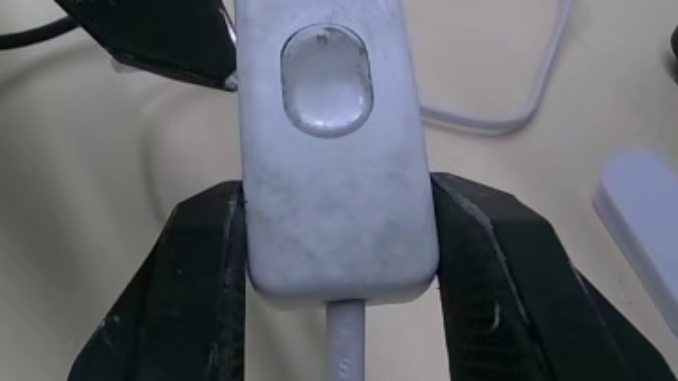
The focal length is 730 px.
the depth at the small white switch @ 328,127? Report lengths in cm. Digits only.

9.6

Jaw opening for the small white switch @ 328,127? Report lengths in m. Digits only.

0.012

